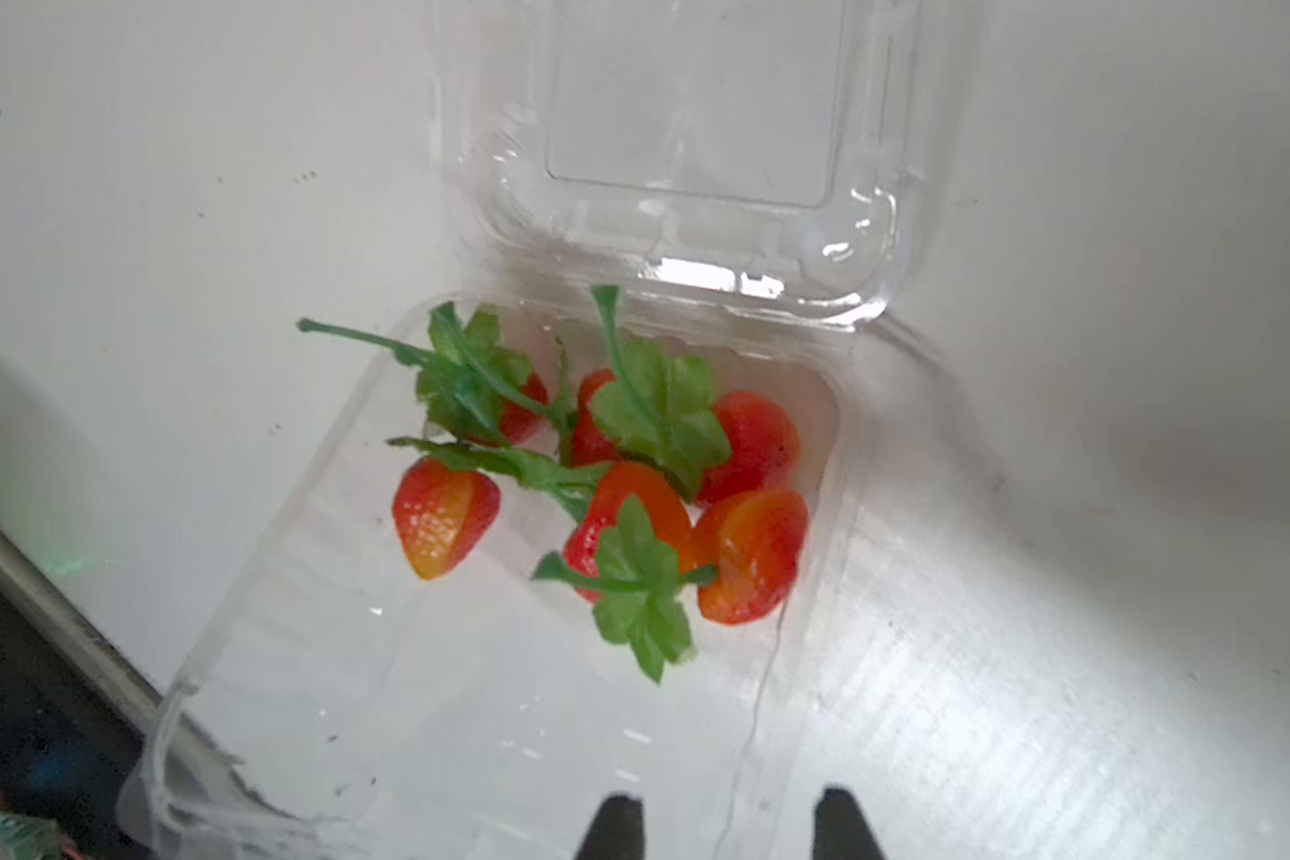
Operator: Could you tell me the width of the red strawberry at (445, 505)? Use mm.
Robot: ~18 mm
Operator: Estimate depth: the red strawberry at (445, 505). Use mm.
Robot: ~158 mm
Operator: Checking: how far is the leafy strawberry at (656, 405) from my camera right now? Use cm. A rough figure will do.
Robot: ~15 cm
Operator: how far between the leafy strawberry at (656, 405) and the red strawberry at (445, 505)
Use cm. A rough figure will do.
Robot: ~5 cm
